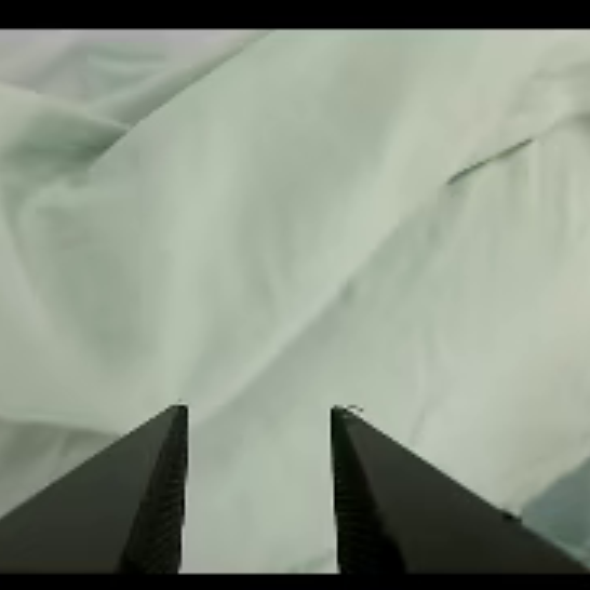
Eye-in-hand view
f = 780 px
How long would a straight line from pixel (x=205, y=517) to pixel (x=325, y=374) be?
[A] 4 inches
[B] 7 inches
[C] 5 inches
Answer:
A
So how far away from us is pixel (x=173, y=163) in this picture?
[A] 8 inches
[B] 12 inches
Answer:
B
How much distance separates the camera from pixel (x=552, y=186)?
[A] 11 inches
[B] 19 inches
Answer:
B
